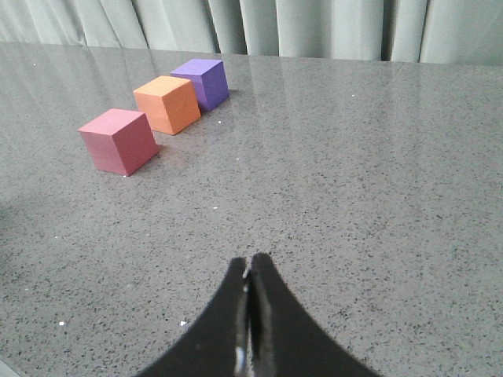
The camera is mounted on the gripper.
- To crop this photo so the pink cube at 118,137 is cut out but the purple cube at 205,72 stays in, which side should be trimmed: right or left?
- left
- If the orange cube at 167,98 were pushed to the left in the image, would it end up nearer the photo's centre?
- no
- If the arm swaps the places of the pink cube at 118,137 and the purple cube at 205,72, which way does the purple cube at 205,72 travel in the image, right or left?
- left
